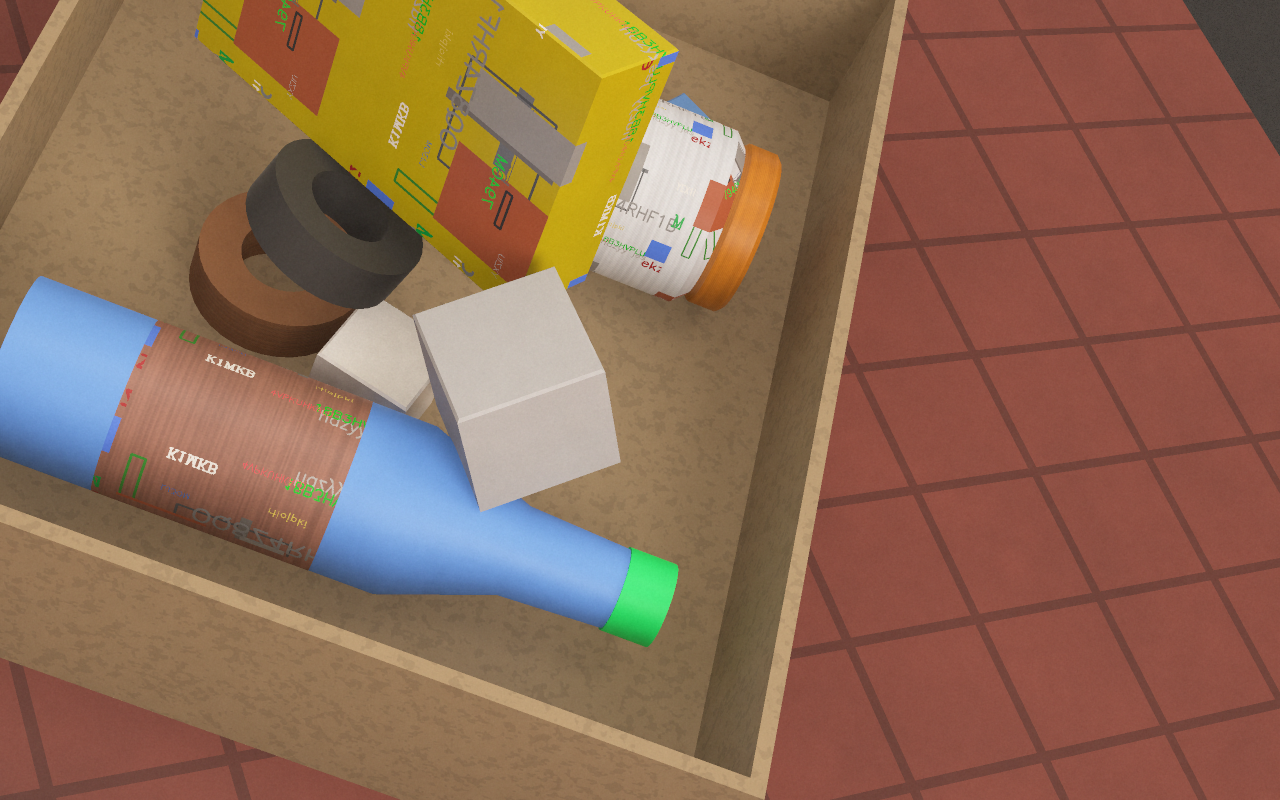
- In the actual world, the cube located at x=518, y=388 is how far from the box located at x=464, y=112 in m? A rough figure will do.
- 0.10m
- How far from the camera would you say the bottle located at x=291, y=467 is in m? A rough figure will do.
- 0.72m
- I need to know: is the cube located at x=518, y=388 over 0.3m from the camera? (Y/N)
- Y
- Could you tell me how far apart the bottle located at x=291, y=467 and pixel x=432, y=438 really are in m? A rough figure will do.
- 0.05m
